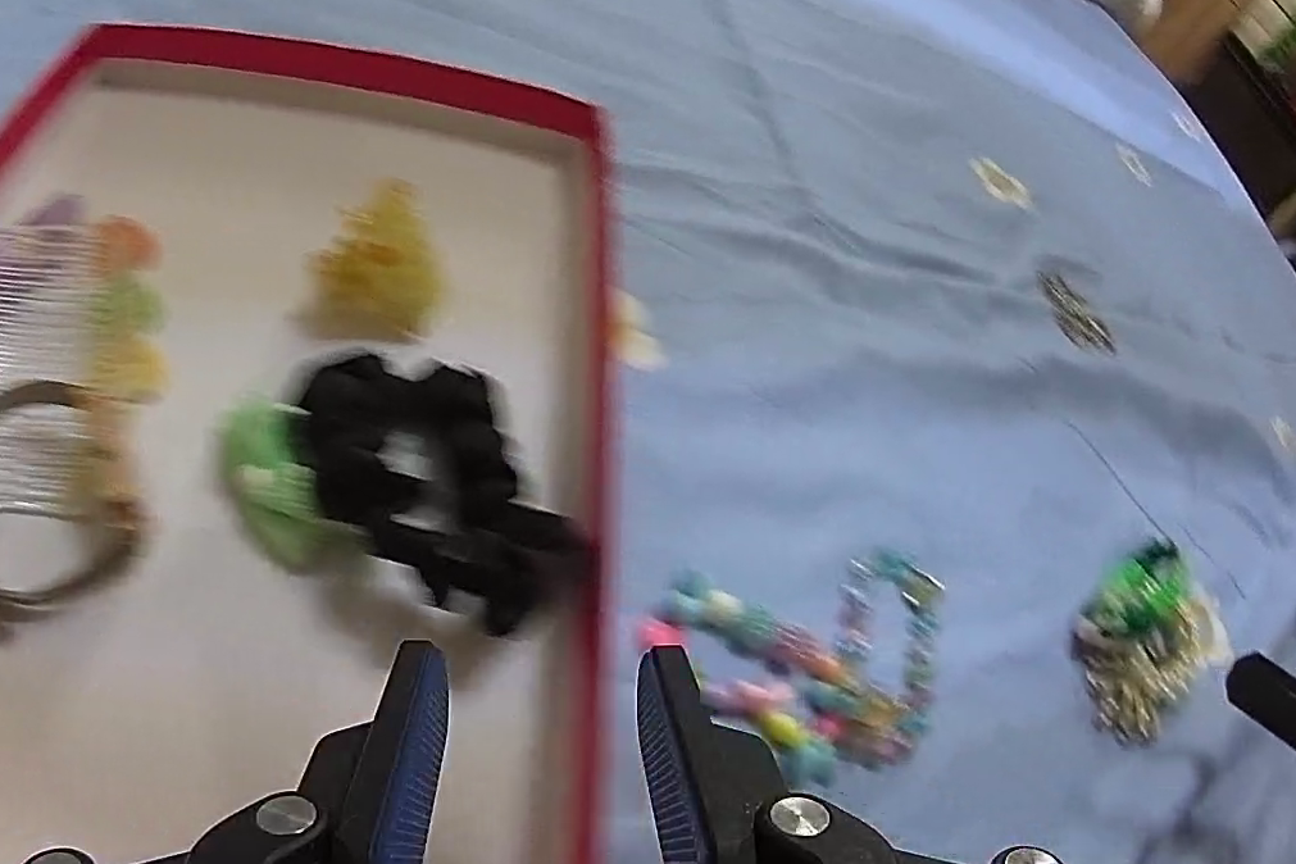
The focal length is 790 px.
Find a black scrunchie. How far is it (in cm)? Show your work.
Pixel: (501, 551)
Edges: (349, 353), (515, 629)
Size in pixels = sqrt((515 - 349)^2 + (629 - 353)^2) = 322 px
Physical size: about 8.0 cm
Depth = focal length * physical size / size in pixels = 790 * 8.0 / 322 = 19.6 cm
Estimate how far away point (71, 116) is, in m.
0.244
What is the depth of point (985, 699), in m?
0.227
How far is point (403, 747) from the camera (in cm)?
9.3
